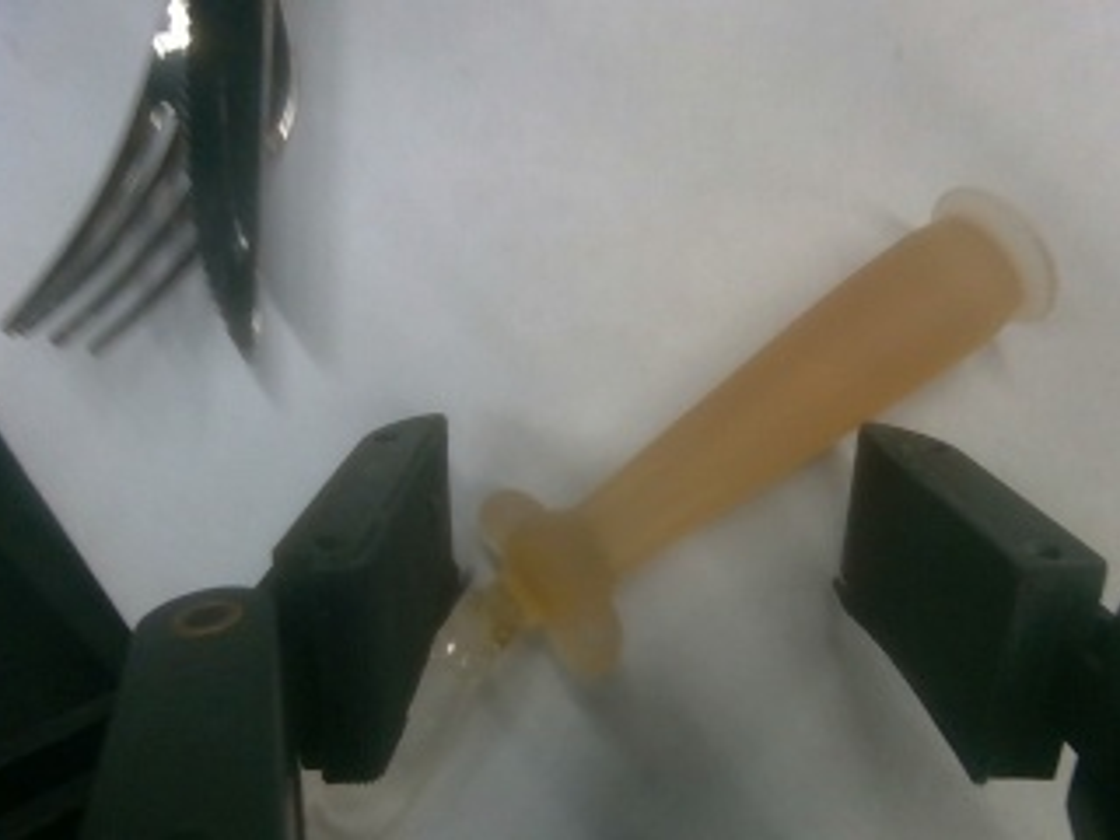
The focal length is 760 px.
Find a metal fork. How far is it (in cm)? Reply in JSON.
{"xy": [131, 253], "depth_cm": 11.4}
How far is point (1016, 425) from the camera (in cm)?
11.0
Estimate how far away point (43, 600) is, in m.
0.154
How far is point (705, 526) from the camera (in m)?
0.110
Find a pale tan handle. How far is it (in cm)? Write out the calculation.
Pixel: (922, 306)
Opposite edges: (519, 607), (1003, 208)
Size in the image = sqrt((1003 - 519)**2 + (607 - 208)**2) = 627 px
Actual size ~ 9.2 cm
Depth = focal length * actual size / size in the image = 760 * 9.2 / 627 = 11.2 cm
